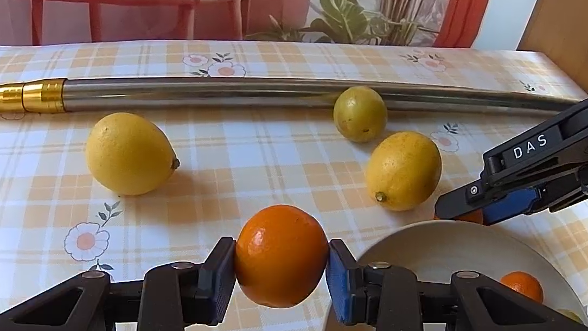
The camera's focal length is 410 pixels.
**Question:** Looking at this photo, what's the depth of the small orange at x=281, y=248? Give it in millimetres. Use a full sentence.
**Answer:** The z-distance from the camera to the small orange at x=281, y=248 is 139 millimetres.

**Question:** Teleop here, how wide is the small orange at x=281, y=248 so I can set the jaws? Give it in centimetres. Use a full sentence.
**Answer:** Width-wise, the small orange at x=281, y=248 comes in at 3.3 centimetres.

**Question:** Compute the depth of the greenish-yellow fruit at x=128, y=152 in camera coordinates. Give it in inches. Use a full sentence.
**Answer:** The camera is separated from the greenish-yellow fruit at x=128, y=152 by 9.7 inches.

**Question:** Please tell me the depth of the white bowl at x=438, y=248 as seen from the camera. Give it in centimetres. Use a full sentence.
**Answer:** Along the camera's viewing axis, the white bowl at x=438, y=248 is 25.8 centimetres out.

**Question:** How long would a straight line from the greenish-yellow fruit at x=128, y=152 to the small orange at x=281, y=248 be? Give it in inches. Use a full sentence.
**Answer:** The distance of the greenish-yellow fruit at x=128, y=152 from the small orange at x=281, y=248 is about 5.8 inches.

